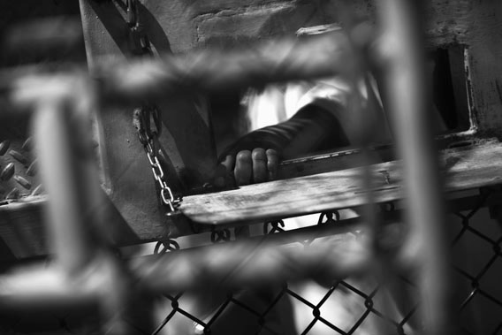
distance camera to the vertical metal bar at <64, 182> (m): 0.8
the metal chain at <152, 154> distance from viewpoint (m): 1.3
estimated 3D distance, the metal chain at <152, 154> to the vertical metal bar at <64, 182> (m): 0.5
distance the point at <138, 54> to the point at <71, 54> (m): 0.1
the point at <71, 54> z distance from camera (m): 1.4
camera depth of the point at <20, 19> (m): 1.4
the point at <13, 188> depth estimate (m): 1.4
